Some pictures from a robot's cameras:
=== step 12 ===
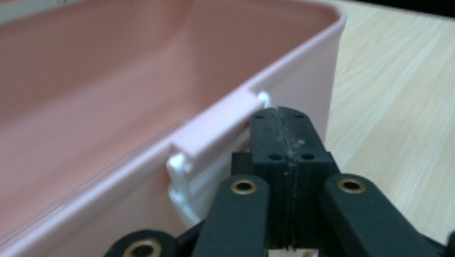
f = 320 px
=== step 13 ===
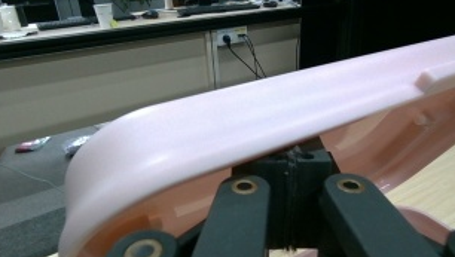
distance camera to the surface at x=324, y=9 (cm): 127.5
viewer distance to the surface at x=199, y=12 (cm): 155.5
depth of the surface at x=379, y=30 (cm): 120.5
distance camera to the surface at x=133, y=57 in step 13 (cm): 143.6
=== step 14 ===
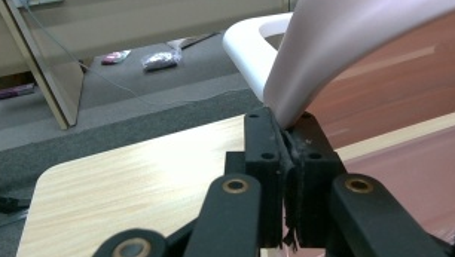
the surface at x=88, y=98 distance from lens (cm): 181.6
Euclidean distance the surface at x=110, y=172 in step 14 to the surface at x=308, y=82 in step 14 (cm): 36.7
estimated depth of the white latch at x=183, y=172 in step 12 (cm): 8.9
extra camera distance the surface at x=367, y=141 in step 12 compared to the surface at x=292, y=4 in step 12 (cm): 8.7
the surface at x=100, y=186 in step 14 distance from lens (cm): 39.2
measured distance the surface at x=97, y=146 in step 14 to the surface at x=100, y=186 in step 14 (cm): 116.7
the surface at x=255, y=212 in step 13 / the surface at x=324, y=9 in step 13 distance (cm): 137.1
